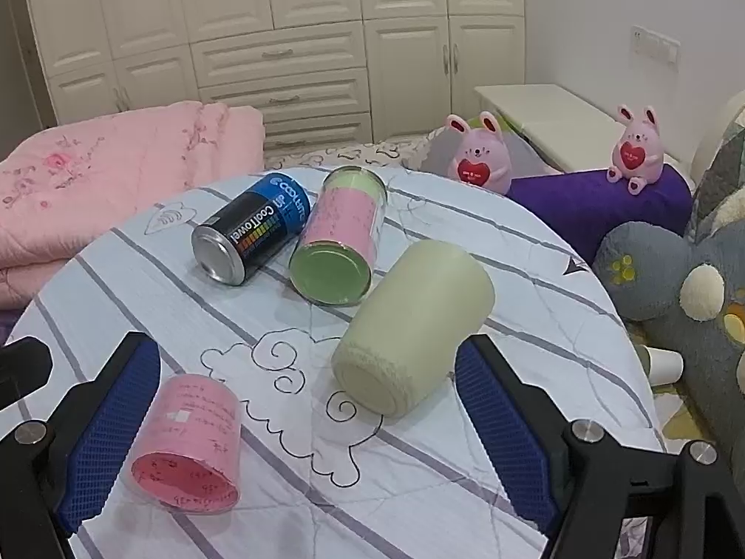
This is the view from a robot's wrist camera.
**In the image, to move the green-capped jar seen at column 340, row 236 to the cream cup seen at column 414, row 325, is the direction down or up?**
down

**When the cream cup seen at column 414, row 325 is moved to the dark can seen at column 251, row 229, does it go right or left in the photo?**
left

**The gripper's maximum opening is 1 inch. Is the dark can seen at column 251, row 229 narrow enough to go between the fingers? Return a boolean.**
false

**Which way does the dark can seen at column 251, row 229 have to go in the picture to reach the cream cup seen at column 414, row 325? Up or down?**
down

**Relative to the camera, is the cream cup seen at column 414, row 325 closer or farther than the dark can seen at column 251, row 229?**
closer

